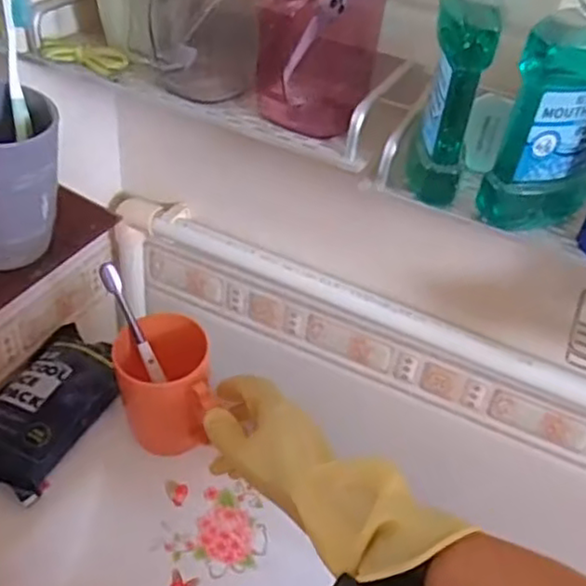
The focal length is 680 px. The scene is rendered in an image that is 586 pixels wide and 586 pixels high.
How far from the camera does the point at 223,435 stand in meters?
0.536

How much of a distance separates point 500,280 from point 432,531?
0.248 meters

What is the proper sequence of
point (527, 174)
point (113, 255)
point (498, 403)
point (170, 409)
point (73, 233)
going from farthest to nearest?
point (113, 255), point (498, 403), point (170, 409), point (73, 233), point (527, 174)

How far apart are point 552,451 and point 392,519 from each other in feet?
1.048

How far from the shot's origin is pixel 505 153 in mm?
404

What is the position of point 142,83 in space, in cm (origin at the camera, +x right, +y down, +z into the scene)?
(-11.6, -16.3, 52.6)

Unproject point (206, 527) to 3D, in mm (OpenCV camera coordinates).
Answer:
(-76, 206, 602)

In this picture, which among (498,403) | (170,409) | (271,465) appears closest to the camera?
(271,465)

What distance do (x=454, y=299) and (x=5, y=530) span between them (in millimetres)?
438

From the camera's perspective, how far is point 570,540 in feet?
2.378

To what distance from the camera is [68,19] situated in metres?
0.570

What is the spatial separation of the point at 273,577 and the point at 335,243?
302 mm

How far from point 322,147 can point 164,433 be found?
0.303 m

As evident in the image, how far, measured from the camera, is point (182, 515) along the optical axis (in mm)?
618

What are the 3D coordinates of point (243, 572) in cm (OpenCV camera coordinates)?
(-4.3, 24.2, 59.5)

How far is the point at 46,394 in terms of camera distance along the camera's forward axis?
2.070 feet

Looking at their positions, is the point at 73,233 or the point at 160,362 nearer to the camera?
the point at 73,233

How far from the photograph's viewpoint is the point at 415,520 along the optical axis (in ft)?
1.357

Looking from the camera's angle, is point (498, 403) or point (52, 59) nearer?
point (52, 59)

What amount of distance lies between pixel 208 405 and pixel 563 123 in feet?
1.140

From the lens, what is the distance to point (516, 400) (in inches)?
25.72

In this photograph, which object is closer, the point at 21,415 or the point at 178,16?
the point at 178,16

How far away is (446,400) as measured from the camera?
699mm
